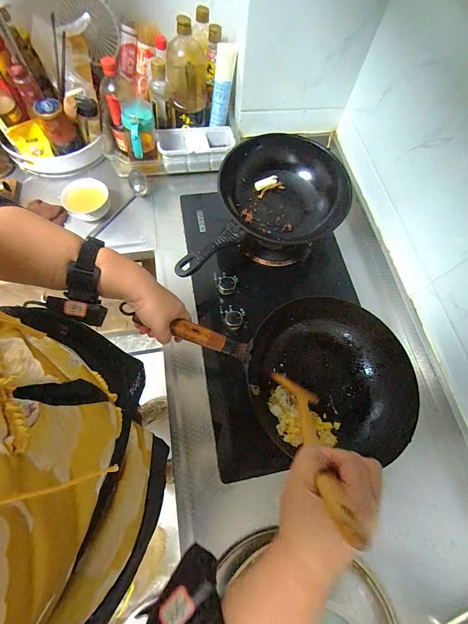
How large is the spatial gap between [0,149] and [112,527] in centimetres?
94.0

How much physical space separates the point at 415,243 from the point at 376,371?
39.7cm

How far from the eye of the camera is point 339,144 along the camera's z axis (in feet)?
2.881

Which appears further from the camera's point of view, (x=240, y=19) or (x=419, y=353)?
(x=240, y=19)

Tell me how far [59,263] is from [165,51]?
2.307 feet

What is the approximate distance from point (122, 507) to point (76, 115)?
0.857 meters

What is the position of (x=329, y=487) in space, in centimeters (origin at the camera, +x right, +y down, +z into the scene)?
(8.1, 15.0, 23.9)

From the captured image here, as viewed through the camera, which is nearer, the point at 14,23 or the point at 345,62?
the point at 14,23

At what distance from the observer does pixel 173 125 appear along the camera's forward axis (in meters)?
0.819

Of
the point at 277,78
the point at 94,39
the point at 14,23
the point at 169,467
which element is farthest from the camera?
the point at 169,467

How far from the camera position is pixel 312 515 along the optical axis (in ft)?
0.759

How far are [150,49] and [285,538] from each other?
3.352ft

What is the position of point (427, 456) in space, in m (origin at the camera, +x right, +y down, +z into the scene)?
(0.429, 0.320, 0.620)

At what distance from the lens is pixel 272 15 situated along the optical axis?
2.421 feet

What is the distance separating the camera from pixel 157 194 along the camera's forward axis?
32.27 inches

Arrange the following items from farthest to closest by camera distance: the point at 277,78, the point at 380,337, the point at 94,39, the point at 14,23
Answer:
the point at 277,78 > the point at 94,39 > the point at 14,23 > the point at 380,337

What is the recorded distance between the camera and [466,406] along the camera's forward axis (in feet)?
1.894

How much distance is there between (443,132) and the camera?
0.549m

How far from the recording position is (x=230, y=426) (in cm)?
59.0

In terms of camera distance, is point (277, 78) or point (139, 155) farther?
point (277, 78)

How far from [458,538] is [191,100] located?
1185mm

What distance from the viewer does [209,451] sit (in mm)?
1022

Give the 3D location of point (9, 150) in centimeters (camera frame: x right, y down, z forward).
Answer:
(-59.1, -42.5, 73.6)
